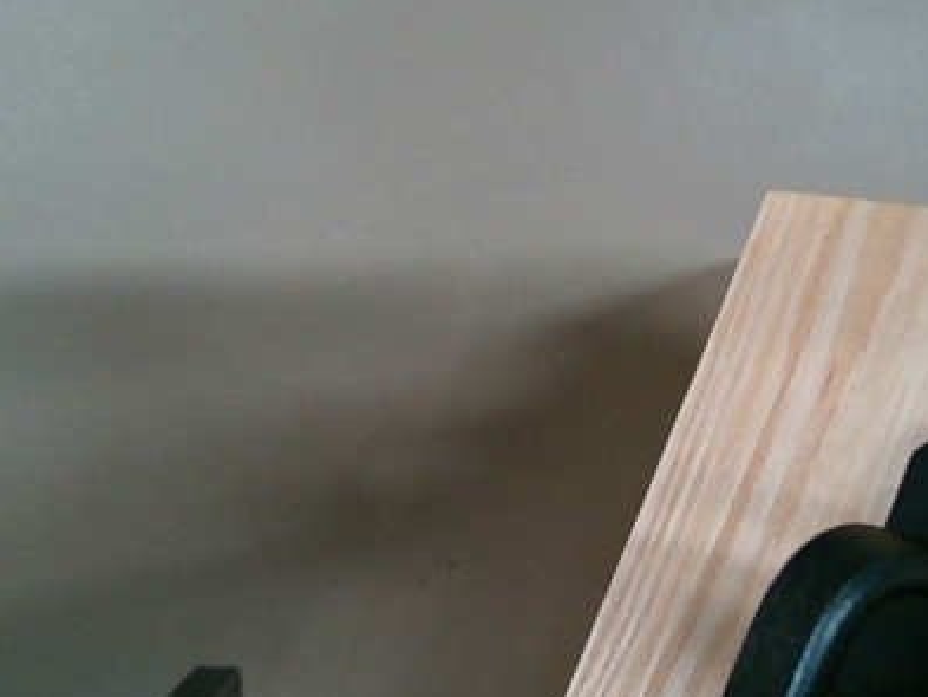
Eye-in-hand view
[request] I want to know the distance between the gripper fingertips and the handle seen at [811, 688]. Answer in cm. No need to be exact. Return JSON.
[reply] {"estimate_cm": 6}
